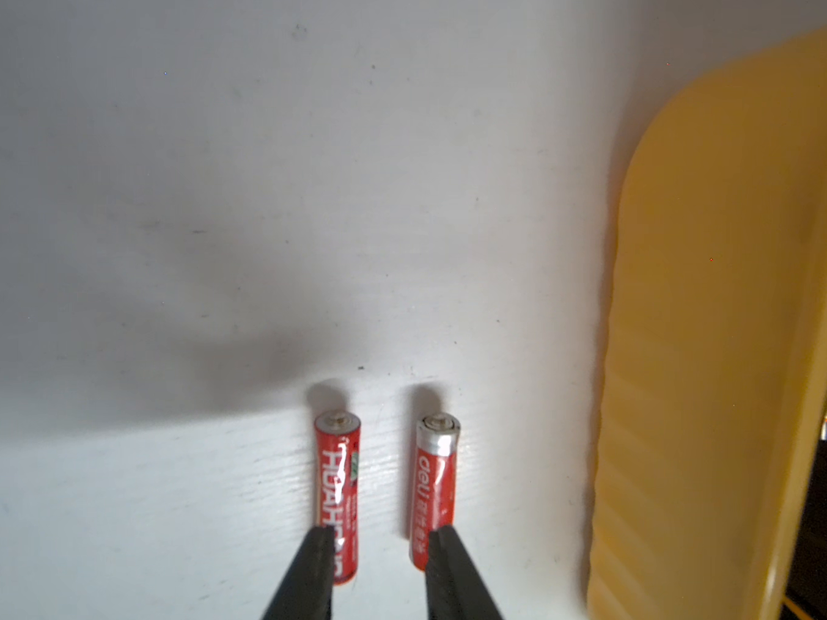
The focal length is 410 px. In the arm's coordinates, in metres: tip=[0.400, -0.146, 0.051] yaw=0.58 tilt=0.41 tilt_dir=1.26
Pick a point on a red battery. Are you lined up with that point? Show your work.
Red battery: at (338, 427)
Going straight down, the gripper lands at: (359, 482)
Error right in the picture ≈ -0.005 m
Error up in the picture ≈ 0.016 m
Picture right, in the arm's axes = (cos(yaw), sin(yaw)) = (cos(0.58), sin(0.58)) = (0.836, 0.548)
Picture up, in the arm's axes = (-sin(yaw), cos(yaw)) = (-0.548, 0.836)
Move = error right × picture right + error up × picture up = -0.005 × (0.836, 0.548) + 0.016 × (-0.548, 0.836) = (-0.013, 0.011) m
Goal = tip + move = (0.400, -0.146) + (-0.013, 0.011) = (0.387, -0.135) m
Length of the move = √((-0.013)² + 0.011²) = 0.017 m
Lined up (within 0.02 m)? 0.017 < 0.02, so yes
